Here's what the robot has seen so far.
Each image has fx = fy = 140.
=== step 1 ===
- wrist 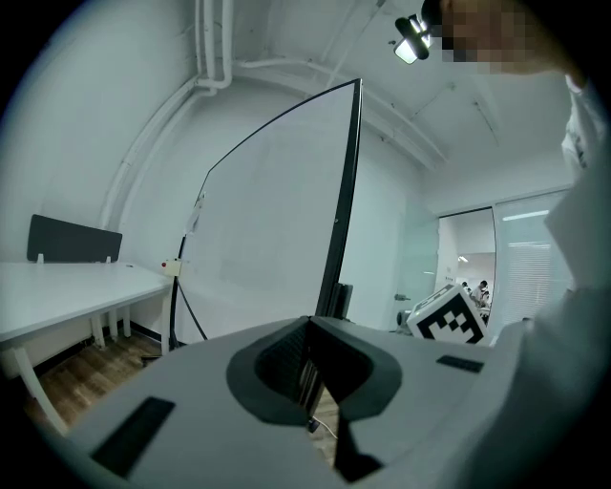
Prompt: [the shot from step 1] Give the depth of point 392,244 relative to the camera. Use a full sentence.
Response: The photo places point 392,244 at a depth of 1.73 m.

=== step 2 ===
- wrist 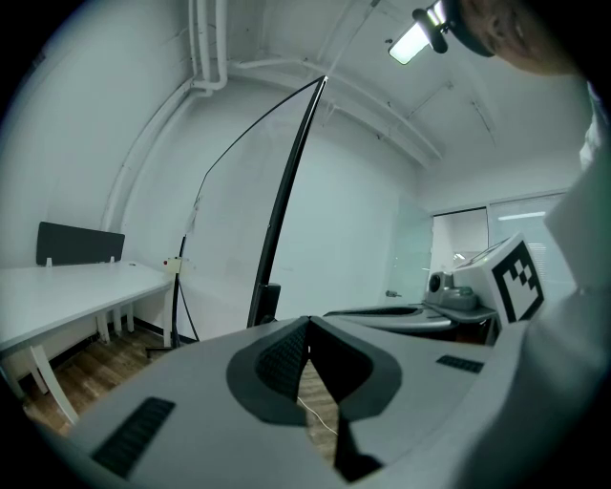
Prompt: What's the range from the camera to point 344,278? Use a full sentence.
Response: The depth at point 344,278 is 1.62 m.

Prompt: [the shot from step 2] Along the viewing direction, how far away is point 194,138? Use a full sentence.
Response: Point 194,138 appears at a camera distance of 1.17 m.

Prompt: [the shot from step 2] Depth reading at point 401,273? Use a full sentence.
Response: Point 401,273 sits 1.69 m from the camera.

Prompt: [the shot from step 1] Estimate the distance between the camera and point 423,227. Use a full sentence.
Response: Along the camera's viewing axis, point 423,227 is 1.70 m out.

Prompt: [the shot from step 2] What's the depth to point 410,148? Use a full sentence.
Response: The estimated depth of point 410,148 from the camera is 1.78 m.

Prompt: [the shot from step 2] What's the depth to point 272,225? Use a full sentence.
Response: Point 272,225 is at a depth of 0.22 m.

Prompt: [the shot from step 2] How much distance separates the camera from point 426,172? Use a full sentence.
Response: The distance between the camera and point 426,172 comes out to 1.97 m.

